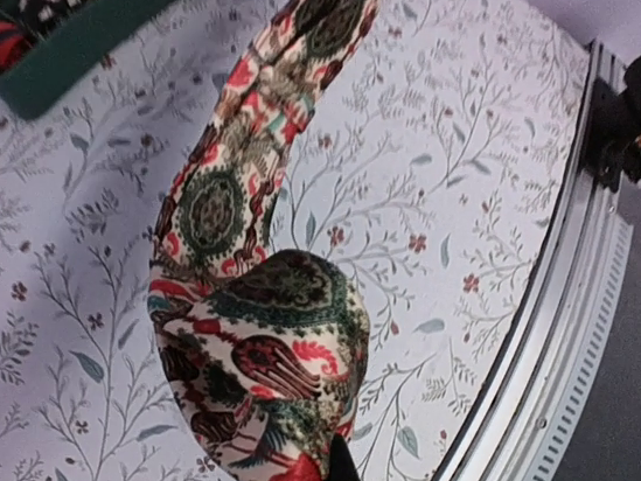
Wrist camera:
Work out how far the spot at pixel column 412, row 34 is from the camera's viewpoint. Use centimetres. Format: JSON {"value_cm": 41.5}
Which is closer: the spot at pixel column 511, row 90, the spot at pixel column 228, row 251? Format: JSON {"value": "spot at pixel column 228, row 251"}
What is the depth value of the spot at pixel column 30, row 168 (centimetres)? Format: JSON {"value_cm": 29.5}
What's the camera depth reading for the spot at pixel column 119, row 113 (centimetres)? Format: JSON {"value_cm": 32.4}
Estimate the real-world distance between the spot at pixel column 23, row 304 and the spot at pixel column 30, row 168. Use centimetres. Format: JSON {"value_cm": 12.4}
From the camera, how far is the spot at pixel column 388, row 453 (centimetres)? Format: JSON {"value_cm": 29.0}
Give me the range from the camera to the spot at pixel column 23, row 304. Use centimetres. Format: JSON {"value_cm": 26.5}
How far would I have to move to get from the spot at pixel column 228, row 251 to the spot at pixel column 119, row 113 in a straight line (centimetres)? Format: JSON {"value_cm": 24.1}
